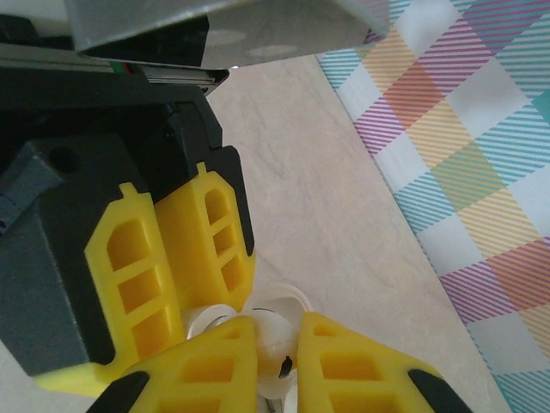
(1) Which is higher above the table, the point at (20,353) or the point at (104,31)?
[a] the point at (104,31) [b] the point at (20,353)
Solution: a
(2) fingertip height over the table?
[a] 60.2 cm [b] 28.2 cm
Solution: b
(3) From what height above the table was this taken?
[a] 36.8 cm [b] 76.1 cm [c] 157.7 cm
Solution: a
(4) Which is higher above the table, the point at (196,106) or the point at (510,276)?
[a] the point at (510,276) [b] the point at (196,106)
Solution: b
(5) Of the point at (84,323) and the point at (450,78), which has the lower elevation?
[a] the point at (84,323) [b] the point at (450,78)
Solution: b
